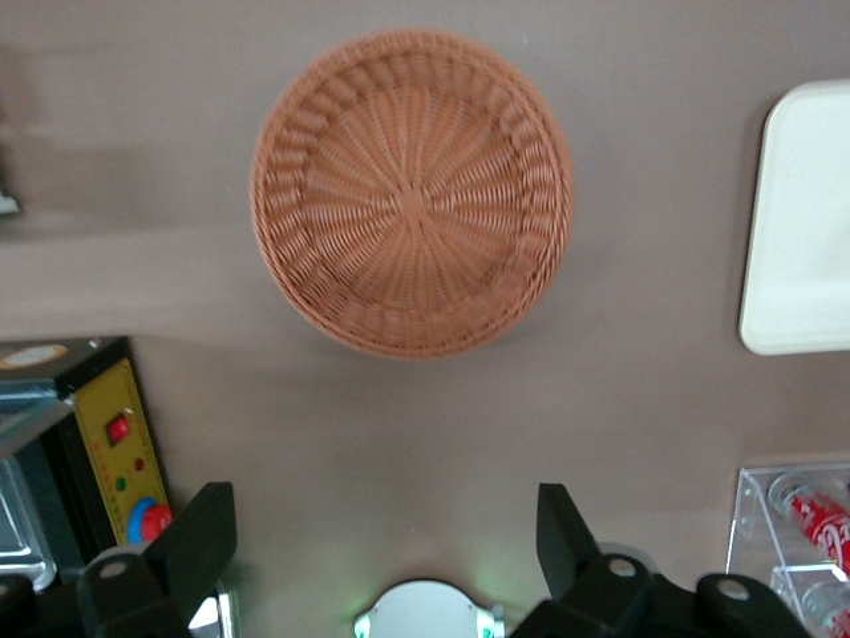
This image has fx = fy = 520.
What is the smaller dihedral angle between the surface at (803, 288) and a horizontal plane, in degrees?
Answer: About 0 deg
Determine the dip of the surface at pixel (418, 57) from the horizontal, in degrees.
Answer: About 63 deg
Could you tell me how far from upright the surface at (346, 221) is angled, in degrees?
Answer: About 88 deg
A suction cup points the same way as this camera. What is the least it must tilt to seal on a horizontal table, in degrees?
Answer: About 18 deg
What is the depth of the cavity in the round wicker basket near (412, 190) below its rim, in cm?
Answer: About 4.7 cm
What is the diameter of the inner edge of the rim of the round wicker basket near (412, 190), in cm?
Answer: About 27.5 cm
